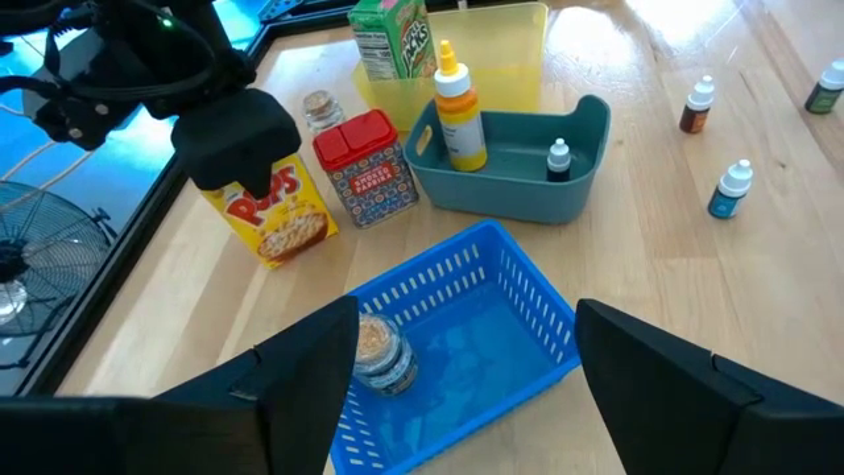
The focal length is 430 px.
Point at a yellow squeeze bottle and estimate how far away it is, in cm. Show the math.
Position in the image: (458, 111)
Endpoints: (436, 110), (477, 102)
Apparent size = √((477 − 436)² + (110 − 102)²) = 42 px
True size ≈ 3.3 cm
Distance = focal length × true size ÷ apparent size = 430 × 3.3 ÷ 42 = 33.8 cm
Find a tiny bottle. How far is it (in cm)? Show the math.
Position in the image: (733, 185)
Endpoints: (718, 217), (746, 160)
Apparent size = √((746 − 718)² + (217 − 160)²) = 64 px
True size ≈ 4.4 cm
Distance = focal length × true size ÷ apparent size = 430 × 4.4 ÷ 64 = 29.6 cm
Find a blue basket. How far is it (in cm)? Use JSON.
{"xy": [472, 302], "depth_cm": 31.8}
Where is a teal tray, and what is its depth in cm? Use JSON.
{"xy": [508, 191], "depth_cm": 32.1}
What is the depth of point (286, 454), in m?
0.07
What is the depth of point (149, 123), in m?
2.38
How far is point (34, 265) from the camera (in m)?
1.35
